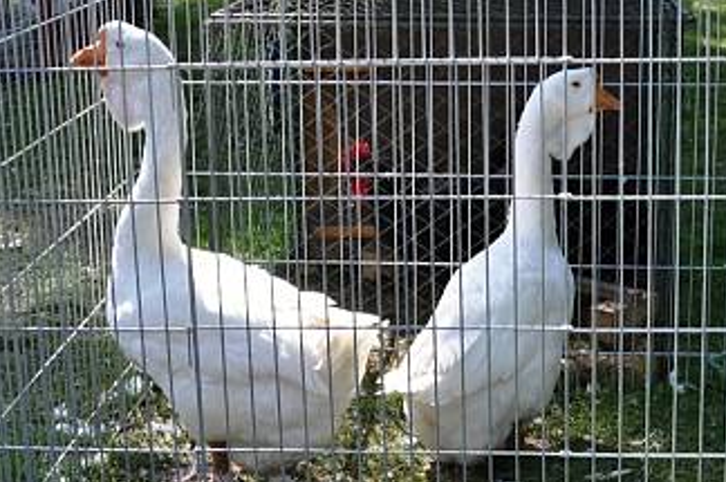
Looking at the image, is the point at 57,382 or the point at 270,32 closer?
the point at 57,382

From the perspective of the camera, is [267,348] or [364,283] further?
[364,283]

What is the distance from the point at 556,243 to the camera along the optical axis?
4.42m

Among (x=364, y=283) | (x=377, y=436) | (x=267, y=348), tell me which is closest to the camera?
(x=267, y=348)

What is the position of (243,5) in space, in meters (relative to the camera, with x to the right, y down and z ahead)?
(-0.51, -0.99, 5.84)

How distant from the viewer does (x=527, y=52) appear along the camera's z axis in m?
5.56

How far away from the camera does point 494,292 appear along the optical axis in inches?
161

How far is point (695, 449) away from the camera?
4517mm

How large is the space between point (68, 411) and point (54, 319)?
0.68m

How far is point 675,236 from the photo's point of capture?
14.3ft

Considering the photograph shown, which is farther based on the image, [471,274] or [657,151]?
[657,151]

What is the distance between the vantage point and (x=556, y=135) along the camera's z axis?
168 inches

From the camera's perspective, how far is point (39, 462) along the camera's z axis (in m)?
4.38

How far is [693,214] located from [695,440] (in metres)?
2.43

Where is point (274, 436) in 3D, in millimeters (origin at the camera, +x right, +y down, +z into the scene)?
(-253, 558, 4087)

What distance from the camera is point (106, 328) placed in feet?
13.7

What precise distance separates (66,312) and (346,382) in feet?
2.84

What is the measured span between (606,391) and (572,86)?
1.19m

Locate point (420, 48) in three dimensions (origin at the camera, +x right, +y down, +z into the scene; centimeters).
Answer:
(24, -80, 571)

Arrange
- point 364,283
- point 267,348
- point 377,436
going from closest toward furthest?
1. point 267,348
2. point 377,436
3. point 364,283

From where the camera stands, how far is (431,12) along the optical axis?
564 cm

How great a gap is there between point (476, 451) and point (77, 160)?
151 centimetres

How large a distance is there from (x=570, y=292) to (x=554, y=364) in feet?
0.74
